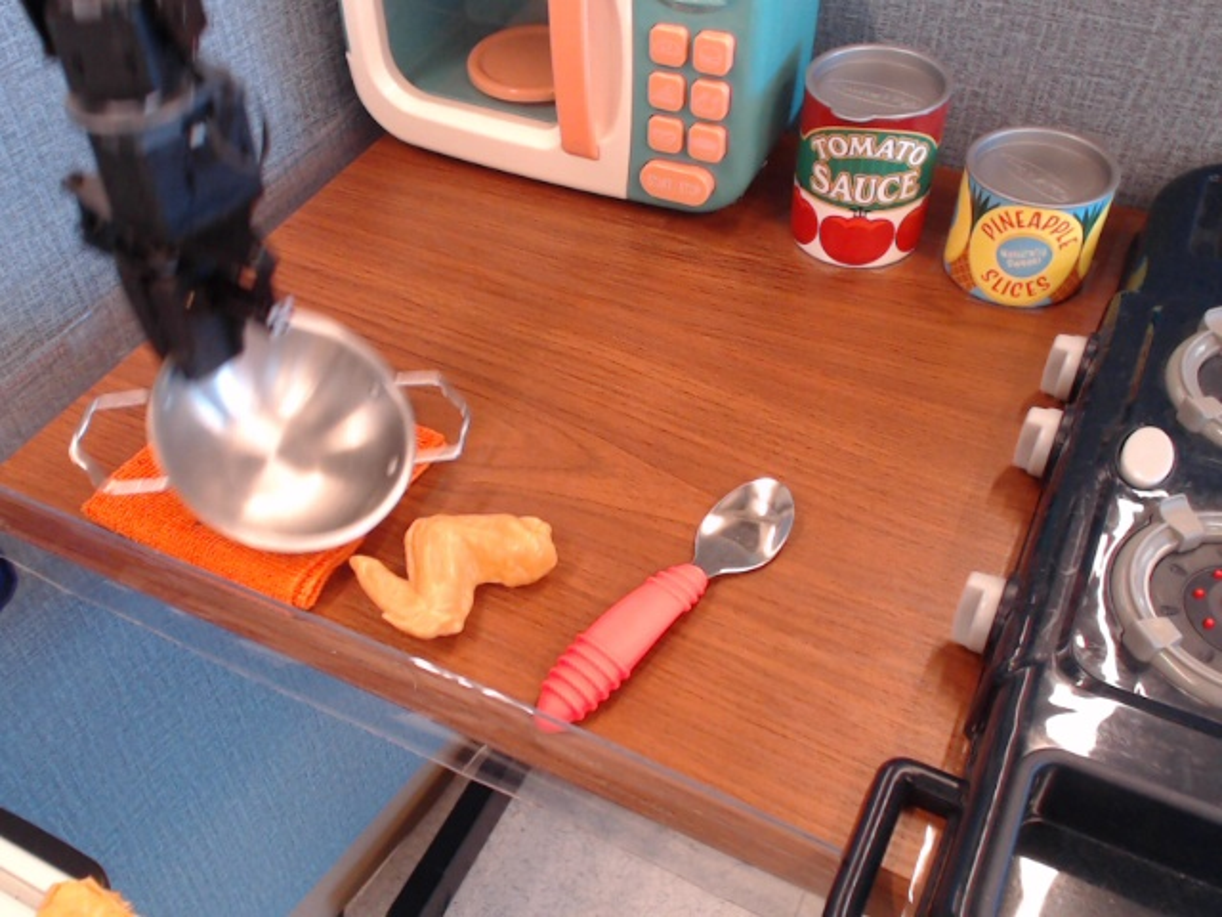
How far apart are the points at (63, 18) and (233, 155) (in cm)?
6.9
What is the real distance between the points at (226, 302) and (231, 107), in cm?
6.5
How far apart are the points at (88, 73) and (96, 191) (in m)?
0.06
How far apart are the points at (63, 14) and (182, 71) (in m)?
0.04
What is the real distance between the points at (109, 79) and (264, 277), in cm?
7.5
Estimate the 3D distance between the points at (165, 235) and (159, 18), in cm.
7.0
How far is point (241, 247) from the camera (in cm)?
38.5
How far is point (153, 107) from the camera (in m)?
0.36
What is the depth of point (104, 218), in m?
0.43
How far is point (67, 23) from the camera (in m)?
0.34
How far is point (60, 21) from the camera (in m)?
0.34
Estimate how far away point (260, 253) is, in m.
0.38
